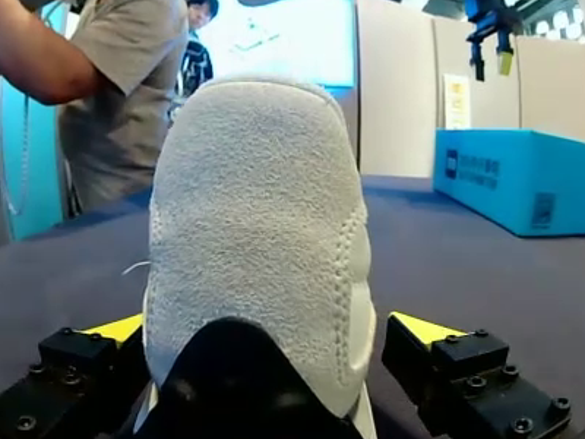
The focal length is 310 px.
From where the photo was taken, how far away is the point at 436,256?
0.29 m

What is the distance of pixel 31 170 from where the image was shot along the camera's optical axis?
1.70 metres

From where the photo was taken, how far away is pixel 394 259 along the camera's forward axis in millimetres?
282

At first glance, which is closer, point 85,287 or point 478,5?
point 85,287

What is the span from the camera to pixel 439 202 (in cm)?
53.3

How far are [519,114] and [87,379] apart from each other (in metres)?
2.80

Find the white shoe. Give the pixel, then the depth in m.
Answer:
(255, 214), 0.057 m

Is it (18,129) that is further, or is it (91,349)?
(18,129)

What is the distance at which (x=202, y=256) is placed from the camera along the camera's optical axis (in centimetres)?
5.6

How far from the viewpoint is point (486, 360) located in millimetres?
65

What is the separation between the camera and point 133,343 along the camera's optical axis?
3.31 inches

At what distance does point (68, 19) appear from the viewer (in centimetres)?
172.2

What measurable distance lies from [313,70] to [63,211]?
7.480 feet

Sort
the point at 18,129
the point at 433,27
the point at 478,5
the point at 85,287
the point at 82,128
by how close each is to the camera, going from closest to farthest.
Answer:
the point at 85,287 → the point at 478,5 → the point at 82,128 → the point at 18,129 → the point at 433,27

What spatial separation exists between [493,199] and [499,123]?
7.016ft

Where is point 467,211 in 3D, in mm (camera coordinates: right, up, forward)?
(298, 11, 465)

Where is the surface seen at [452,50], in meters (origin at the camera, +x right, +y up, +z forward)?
(1.219, 1.237, 1.825)

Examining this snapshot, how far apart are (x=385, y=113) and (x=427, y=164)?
497 mm
